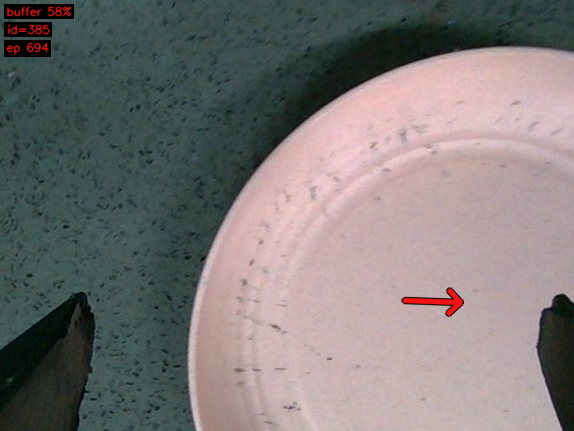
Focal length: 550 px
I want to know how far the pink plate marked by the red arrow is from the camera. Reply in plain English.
Roughly 21.8 centimeters.
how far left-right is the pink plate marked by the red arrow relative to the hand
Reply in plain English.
Maybe 6.9 centimeters to the right.
